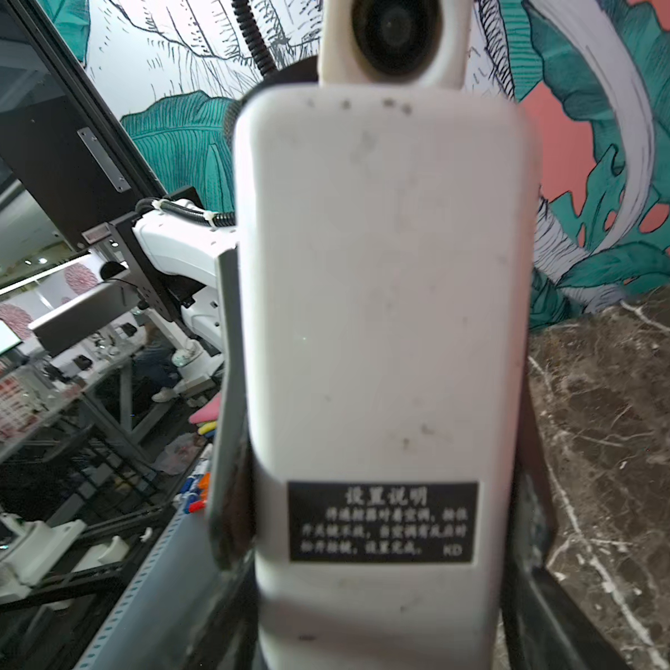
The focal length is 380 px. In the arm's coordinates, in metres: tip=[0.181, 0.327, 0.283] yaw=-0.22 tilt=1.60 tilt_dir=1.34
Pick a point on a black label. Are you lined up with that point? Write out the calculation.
Black label: at (350, 522)
Where the gripper would land if lowered straight down: (373, 563)
Error right in the picture ≈ 0.007 m (measured in the arm's xy plane; from this camera angle, the point appears left of the landing spot)
Error up in the picture ≈ -0.012 m (measured in the arm's xy plane; from this camera angle, the point appears above the landing spot)
Picture right, in the arm's axes = (cos(yaw), sin(yaw)) = (cos(-0.22), sin(-0.22)) = (0.976, -0.218)
Picture up, in the arm's axes = (-sin(yaw), cos(yaw)) = (0.218, 0.976)
Move = error right * picture right + error up * picture up = 0.007 * (0.976, -0.218) + (-0.012) * (0.218, 0.976) = (0.004, -0.013) m
New position = tip + move = (0.181, 0.327) + (0.004, -0.013) = (0.185, 0.314) m
Distance to move = sqrt(0.004^2 + (-0.013)^2) = 0.014 m
Lined up (within 0.02 m)? 0.014 < 0.02, so yes
